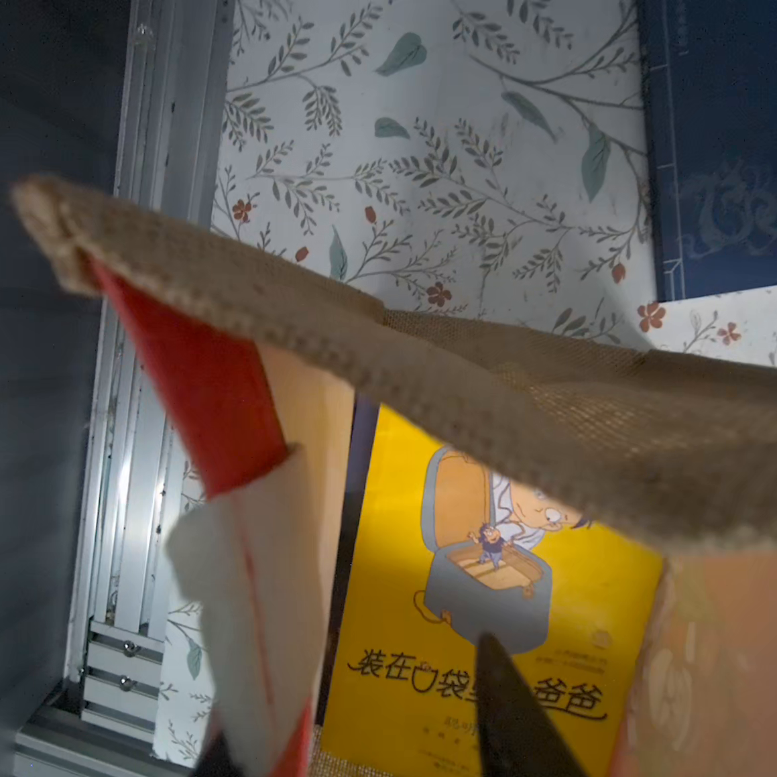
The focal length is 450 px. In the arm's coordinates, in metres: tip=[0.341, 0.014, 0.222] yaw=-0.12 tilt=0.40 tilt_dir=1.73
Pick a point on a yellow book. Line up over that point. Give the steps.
Yellow book: at (474, 557)
Spot straight below the gripper: (413, 482)
Gap right in the picture ≈ 0.031 m
Gap up in the picture ≈ -0.035 m
Picture right, in the arm's axes = (cos(yaw), sin(yaw)) = (cos(-0.12), sin(-0.12)) = (0.993, -0.120)
Picture up, in the arm's axes = (-sin(yaw), cos(yaw)) = (0.120, 0.993)
Move = gap right × picture right + gap up × picture up = 0.031 × (0.993, -0.120) + (-0.035) × (0.120, 0.993) = (0.027, -0.038) m
New position = tip + move = (0.341, 0.014) + (0.027, -0.038) = (0.368, -0.024) m
Length of the move = √(0.027² + (-0.038)²) = 0.047 m
Already lined up (within 0.02 m)? 0.047 ≥ 0.02, so no
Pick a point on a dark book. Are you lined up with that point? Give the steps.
Dark book: at (755, 224)
Spot straight below the gripper: (413, 482)
Gap right in the picture ≈ 0.187 m
Gap up in the picture ≈ 0.128 m
Picture right, in the arm's axes = (cos(yaw), sin(yaw)) = (cos(-0.12), sin(-0.12)) = (0.993, -0.120)
Picture up, in the arm's axes = (-sin(yaw), cos(yaw)) = (0.120, 0.993)
Move = gap right × picture right + gap up × picture up = 0.187 × (0.993, -0.120) + 0.128 × (0.120, 0.993) = (0.201, 0.105) m
New position = tip + move = (0.341, 0.014) + (0.201, 0.105) = (0.542, 0.119) m
Length of the move = √(0.201² + 0.105²) = 0.227 m
Lined up (within 0.02 m)? 0.227 ≥ 0.02, so no
